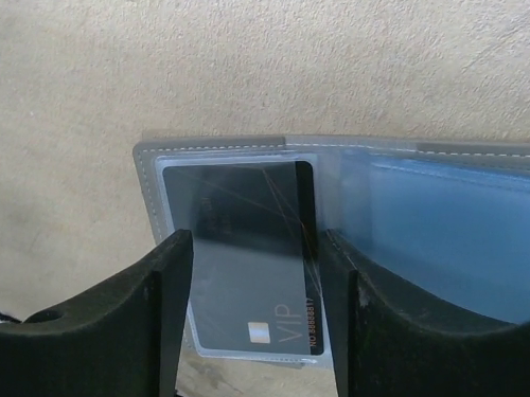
(1) Please tell me the depth of the black VIP card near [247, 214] as seen from the camera. Roughly is fine.
Solution: Approx. 15 centimeters
(2) The card holder near [492, 241] is how far from the camera? Roughly is fine.
Solution: Approx. 13 centimeters
(3) Tell me if the card holder near [492, 241] is further right than the fingers. Reply YES or NO.
Solution: YES
